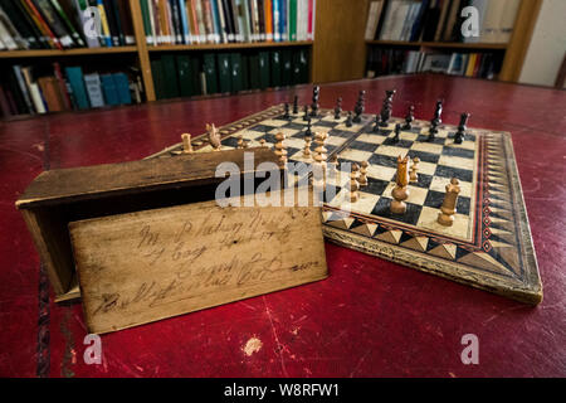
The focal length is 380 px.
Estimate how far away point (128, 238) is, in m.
0.34
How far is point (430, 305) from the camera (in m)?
0.38
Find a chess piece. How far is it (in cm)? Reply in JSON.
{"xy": [400, 188], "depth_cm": 50.5}
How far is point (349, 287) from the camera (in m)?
0.40
